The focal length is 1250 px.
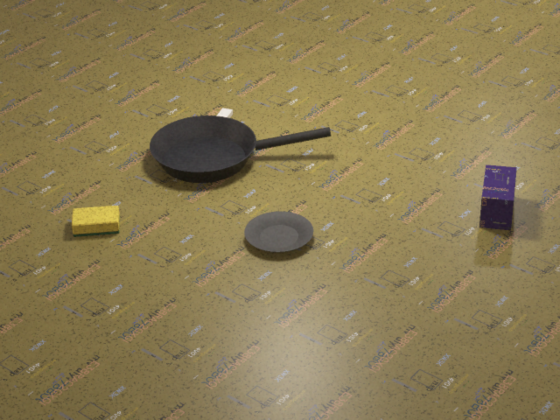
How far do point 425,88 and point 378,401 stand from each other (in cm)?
110.8

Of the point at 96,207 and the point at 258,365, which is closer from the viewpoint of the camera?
the point at 258,365

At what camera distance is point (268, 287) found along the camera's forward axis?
7.977 feet

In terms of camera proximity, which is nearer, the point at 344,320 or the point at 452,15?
the point at 344,320

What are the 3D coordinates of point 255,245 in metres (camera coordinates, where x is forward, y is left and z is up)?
(2.517, 0.050, -0.072)

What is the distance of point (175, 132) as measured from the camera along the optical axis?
287.0cm

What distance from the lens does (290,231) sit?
2.58 metres

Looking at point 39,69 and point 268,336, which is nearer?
point 268,336

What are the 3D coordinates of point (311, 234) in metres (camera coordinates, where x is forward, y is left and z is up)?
(2.542, -0.063, -0.051)

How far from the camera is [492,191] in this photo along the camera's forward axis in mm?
2550

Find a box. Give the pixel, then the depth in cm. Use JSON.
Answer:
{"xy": [498, 197], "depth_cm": 253.1}

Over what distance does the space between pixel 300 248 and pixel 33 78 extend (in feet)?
3.28

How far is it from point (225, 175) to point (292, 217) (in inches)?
8.64

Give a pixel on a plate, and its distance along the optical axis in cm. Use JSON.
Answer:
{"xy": [278, 231], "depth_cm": 257.6}

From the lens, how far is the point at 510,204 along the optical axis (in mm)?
2527

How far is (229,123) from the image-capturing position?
9.436 ft

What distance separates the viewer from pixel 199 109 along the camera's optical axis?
3.00 meters

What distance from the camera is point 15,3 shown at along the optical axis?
3.52 meters

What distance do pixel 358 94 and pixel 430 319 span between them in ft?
2.83
